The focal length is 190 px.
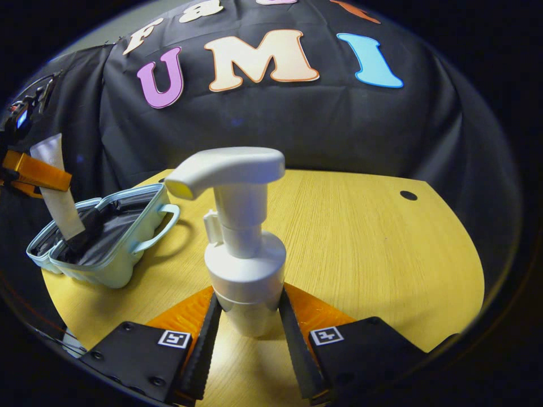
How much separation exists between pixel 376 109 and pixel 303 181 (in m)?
0.364

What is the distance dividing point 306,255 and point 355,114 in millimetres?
480

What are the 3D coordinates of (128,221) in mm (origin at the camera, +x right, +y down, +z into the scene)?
(-358, 50, 347)

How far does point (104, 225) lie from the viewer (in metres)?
0.320

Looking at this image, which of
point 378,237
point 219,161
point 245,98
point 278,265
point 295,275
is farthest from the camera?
point 245,98

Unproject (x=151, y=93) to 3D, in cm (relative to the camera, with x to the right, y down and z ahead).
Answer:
(-46.5, -52.8, 48.3)

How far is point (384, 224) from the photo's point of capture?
0.311 meters

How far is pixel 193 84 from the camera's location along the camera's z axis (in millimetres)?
466

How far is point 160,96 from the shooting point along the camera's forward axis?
494mm

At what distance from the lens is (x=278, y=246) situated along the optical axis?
0.327 ft

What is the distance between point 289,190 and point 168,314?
41.5cm

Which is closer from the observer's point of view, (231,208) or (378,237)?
(231,208)

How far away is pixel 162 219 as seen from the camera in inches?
13.67

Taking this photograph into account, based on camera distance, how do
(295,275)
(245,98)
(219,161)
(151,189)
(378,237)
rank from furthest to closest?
1. (245,98)
2. (151,189)
3. (378,237)
4. (295,275)
5. (219,161)

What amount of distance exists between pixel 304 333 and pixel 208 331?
5.2 centimetres

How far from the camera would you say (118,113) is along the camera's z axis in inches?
21.26

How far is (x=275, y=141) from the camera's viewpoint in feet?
1.812

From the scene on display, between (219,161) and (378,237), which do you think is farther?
(378,237)

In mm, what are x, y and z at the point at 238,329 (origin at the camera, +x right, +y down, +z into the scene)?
(-28, 140, 134)

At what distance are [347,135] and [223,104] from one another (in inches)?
16.19

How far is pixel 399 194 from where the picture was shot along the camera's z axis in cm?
41.1

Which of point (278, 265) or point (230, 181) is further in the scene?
point (278, 265)

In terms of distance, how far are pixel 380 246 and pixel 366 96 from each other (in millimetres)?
480
